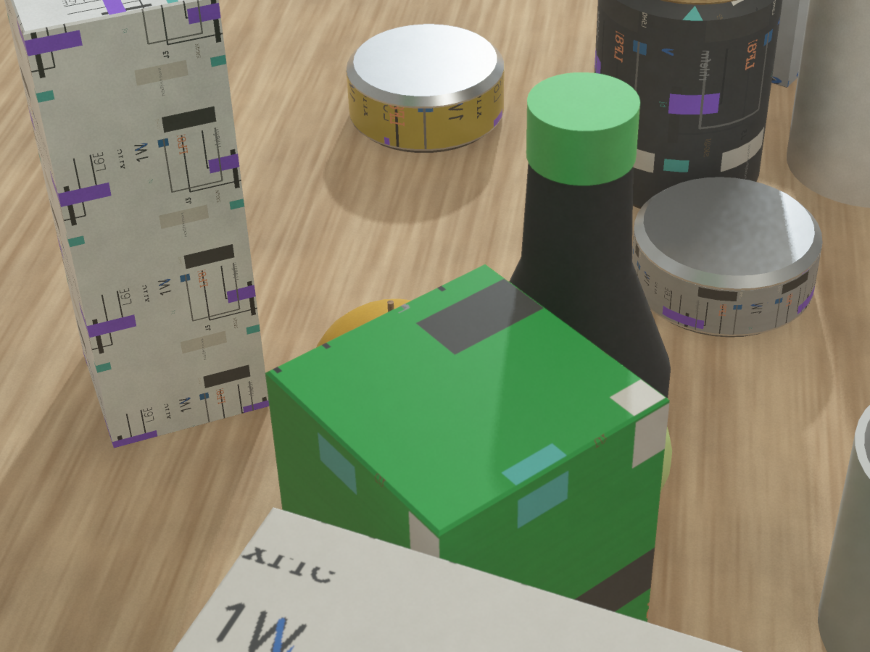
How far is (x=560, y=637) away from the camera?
0.958ft

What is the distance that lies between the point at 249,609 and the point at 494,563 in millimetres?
74

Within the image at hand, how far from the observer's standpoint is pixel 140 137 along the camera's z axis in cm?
55.5

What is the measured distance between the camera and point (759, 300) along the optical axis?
669mm

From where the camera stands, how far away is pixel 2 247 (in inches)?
29.63

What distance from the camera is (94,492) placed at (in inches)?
24.40

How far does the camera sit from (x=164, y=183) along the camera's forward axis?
571mm

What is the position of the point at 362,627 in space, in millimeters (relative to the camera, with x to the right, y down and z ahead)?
(-14, 58, 295)

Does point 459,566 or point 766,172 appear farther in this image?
point 766,172

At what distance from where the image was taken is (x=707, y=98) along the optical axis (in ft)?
2.333

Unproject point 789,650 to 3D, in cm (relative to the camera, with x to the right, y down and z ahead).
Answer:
(12.8, 11.7, 55.0)

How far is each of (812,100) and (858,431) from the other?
0.287m

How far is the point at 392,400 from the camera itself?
14.45 inches

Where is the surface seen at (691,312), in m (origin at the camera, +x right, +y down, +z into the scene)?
(0.114, -0.006, 0.678)

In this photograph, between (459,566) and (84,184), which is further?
(84,184)

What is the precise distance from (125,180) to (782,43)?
423 millimetres

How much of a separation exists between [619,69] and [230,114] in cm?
23.0

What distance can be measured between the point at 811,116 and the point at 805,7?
0.335 ft

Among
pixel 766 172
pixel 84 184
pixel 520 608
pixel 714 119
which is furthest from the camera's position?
pixel 766 172

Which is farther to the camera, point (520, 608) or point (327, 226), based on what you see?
point (327, 226)

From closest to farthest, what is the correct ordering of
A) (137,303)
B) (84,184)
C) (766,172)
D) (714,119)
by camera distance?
1. (84,184)
2. (137,303)
3. (714,119)
4. (766,172)

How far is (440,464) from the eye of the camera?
1.148ft

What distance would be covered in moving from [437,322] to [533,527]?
63 mm
